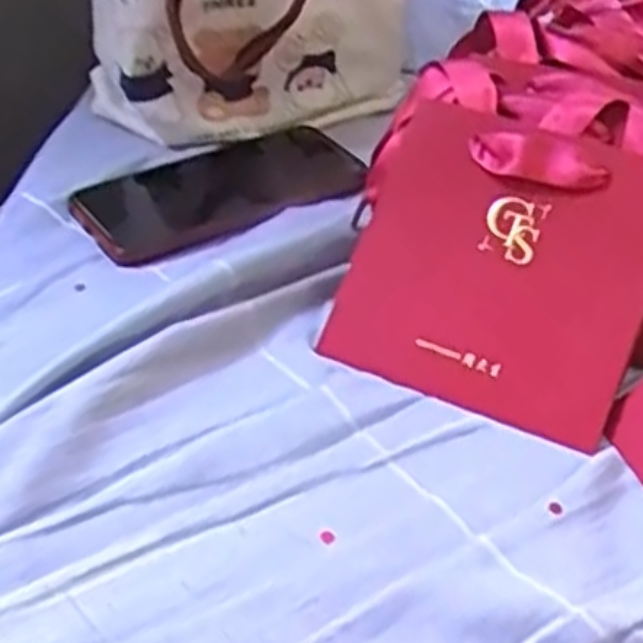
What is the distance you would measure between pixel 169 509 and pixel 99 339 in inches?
3.50

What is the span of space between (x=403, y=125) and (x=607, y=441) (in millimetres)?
190

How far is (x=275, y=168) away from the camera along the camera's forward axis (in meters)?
0.65

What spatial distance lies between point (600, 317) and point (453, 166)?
0.339ft

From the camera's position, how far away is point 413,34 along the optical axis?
2.255 feet

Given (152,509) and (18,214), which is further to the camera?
(18,214)

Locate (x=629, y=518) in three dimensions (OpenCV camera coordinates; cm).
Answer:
(12.3, 7.9, 38.7)

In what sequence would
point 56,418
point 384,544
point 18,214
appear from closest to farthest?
point 384,544 → point 56,418 → point 18,214

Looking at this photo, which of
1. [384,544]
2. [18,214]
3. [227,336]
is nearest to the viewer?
[384,544]

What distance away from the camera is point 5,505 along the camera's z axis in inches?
15.37

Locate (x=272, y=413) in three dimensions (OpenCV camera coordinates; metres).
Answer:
(-0.021, 0.040, 0.432)

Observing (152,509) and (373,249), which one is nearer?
(152,509)

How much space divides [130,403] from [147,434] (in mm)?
18

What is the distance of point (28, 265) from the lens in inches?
20.73

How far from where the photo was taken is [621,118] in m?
0.47

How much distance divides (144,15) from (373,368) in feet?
0.89

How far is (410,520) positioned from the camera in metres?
0.39

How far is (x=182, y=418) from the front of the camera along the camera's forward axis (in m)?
0.43

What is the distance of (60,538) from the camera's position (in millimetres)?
385

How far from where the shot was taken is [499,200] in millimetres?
457

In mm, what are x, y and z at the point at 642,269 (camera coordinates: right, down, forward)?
(144, -23, 429)

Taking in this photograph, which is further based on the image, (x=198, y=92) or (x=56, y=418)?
(x=198, y=92)

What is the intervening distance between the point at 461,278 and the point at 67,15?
34.8 cm
